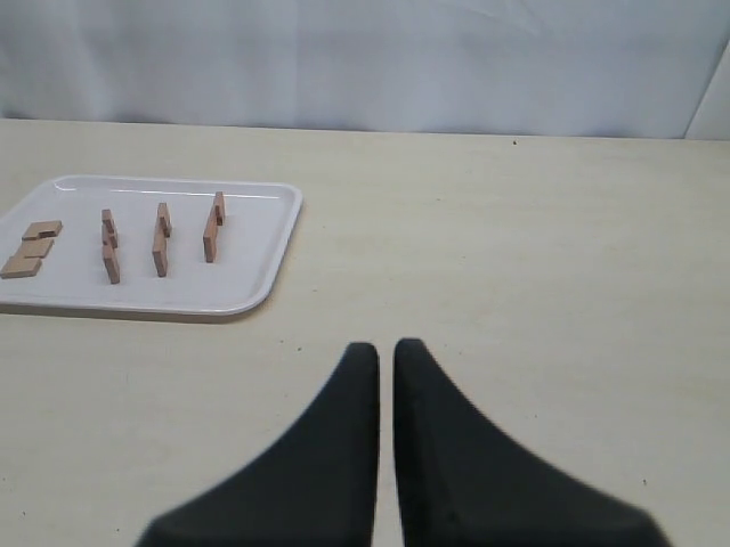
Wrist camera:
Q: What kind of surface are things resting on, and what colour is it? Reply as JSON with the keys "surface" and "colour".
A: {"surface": "flat tabletop", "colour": "light beige"}
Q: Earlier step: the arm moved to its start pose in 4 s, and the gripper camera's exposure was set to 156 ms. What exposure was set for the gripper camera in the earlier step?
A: 156 ms
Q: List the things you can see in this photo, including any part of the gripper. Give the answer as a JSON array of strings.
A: ["pale tray", "small brown rectangular pieces", "light beige tabletop", "two dark gripper fingers"]
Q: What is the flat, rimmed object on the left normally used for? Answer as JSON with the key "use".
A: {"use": "holding or carrying small items together"}
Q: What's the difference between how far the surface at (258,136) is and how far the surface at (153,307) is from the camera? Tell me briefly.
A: In this image, the surface at (258,136) is behind the surface at (153,307) by roughly 26.6 centimeters.
